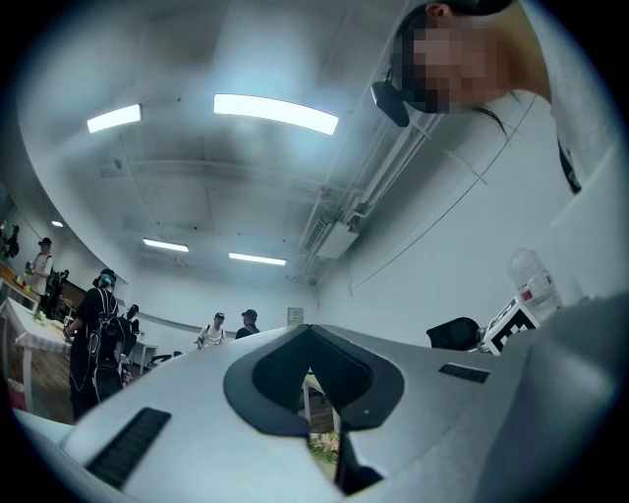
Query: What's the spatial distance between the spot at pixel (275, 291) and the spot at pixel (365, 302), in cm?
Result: Approximately 282.0 centimeters.
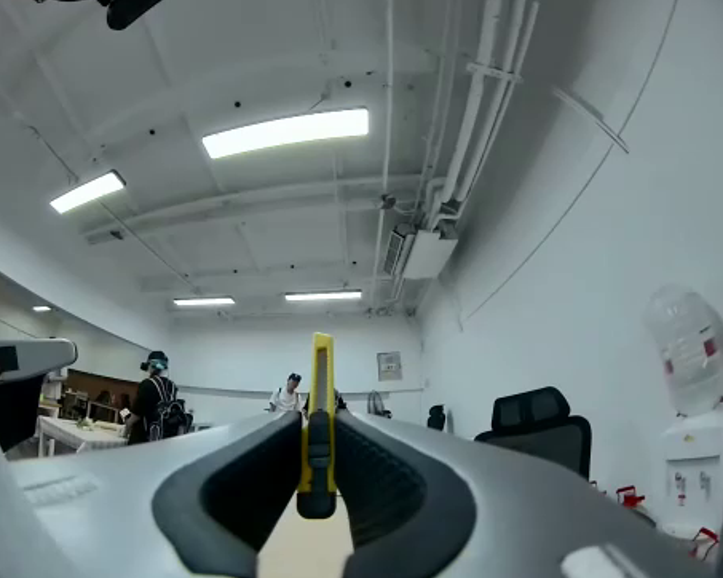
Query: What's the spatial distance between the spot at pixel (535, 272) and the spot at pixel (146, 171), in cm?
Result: Approximately 428.0 centimeters.
